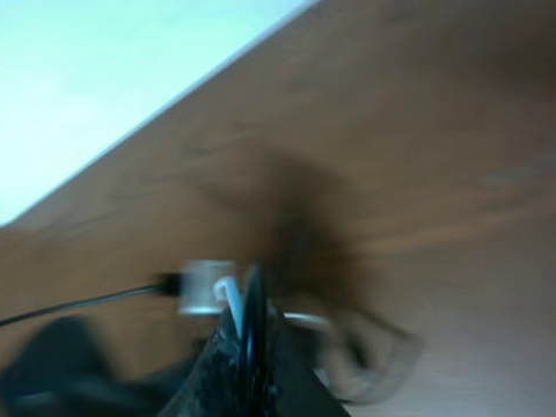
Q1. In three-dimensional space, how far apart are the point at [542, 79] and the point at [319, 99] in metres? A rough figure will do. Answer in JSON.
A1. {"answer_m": 0.22}

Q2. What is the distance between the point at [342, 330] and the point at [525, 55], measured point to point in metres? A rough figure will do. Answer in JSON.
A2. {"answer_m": 0.32}

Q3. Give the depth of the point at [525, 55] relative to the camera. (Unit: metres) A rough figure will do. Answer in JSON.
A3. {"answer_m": 0.37}

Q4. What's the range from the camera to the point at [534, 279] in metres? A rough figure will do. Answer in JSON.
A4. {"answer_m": 0.33}

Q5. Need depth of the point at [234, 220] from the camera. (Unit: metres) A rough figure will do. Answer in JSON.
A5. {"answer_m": 0.51}

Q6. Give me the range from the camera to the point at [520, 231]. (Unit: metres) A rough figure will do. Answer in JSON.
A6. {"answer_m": 0.34}

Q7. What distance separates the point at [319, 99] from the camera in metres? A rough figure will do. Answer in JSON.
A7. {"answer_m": 0.48}

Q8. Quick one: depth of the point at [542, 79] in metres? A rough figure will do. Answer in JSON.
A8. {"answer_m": 0.35}

